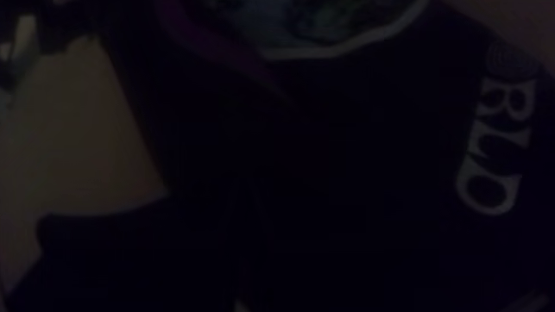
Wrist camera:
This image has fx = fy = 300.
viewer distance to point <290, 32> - 0.157 m
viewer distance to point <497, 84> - 0.111 m
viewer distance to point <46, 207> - 0.213 m
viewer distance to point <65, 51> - 0.258 m
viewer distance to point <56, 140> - 0.227 m
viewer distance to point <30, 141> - 0.243 m
